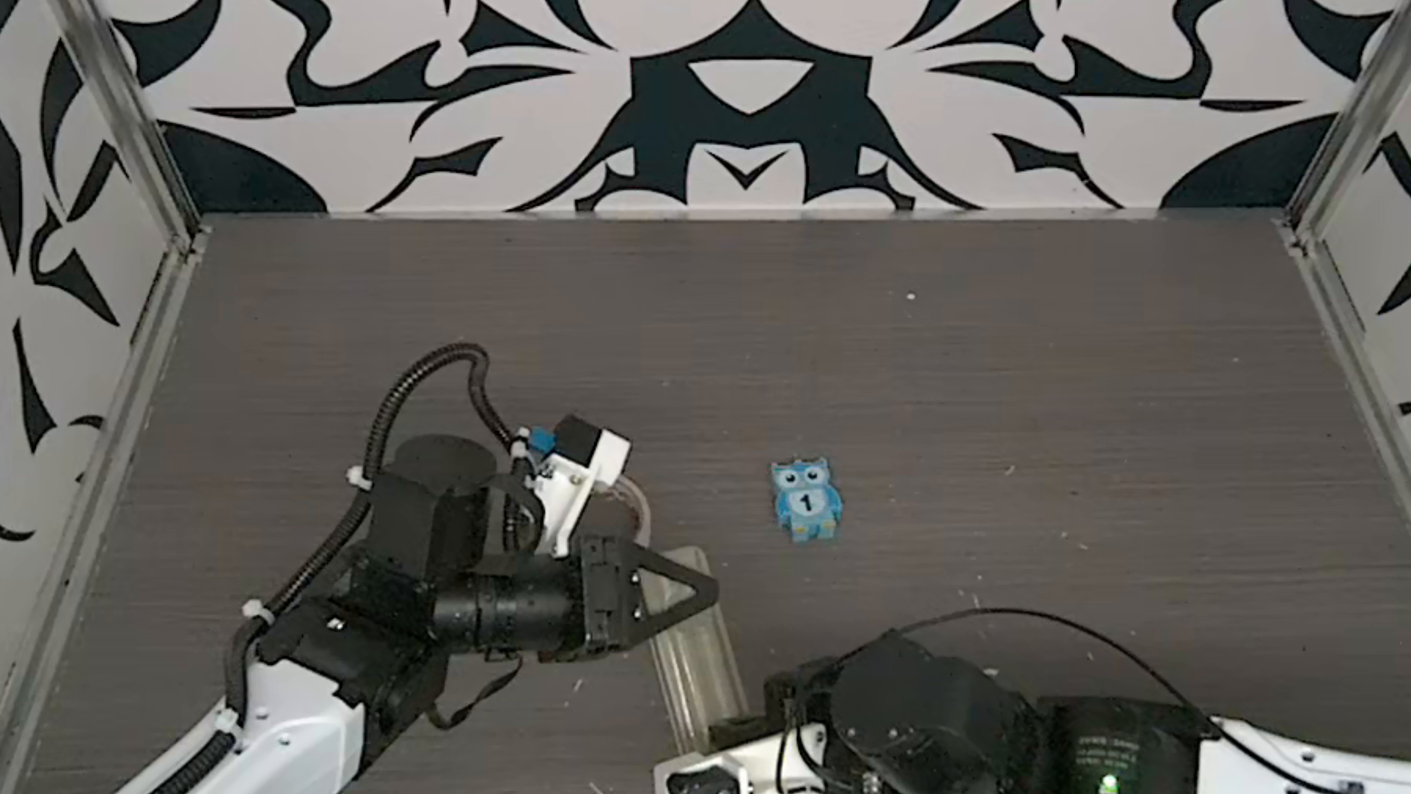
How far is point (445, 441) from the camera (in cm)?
67.5
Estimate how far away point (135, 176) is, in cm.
118.3
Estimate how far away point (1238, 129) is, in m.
1.19
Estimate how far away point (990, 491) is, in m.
1.03
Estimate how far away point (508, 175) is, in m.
1.22
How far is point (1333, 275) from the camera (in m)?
1.25
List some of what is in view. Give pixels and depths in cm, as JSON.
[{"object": "blue owl toy block", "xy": [806, 494], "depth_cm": 100.4}]
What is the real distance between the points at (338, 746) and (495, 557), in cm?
14.6
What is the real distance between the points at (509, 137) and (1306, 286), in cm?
82.6
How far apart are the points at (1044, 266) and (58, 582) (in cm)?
97.6
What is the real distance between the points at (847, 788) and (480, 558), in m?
0.23
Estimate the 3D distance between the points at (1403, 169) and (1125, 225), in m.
0.26
